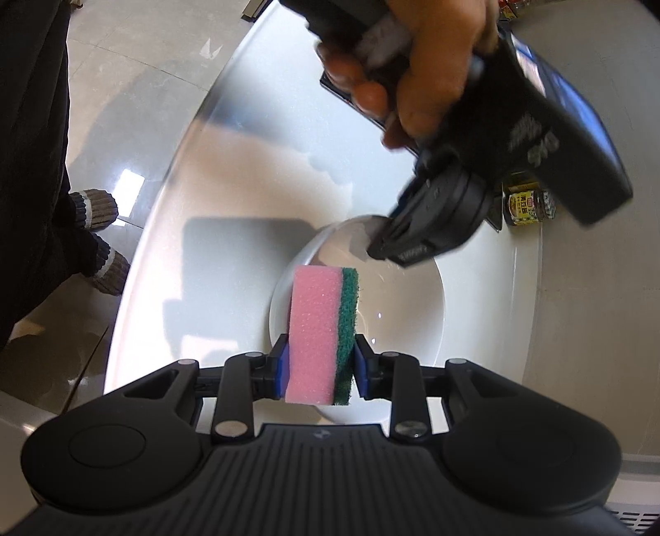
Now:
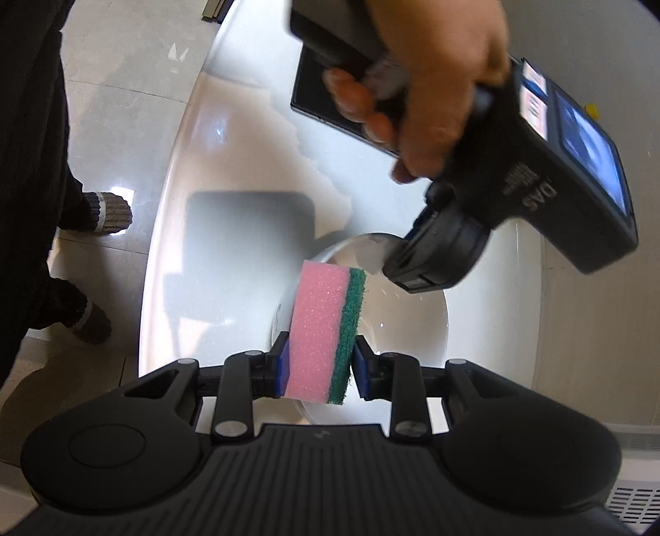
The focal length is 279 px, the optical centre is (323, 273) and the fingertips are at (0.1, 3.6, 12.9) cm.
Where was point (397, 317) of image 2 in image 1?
[394, 304]
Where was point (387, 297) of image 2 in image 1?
[383, 282]
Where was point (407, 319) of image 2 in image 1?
[404, 305]
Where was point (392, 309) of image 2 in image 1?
[388, 296]
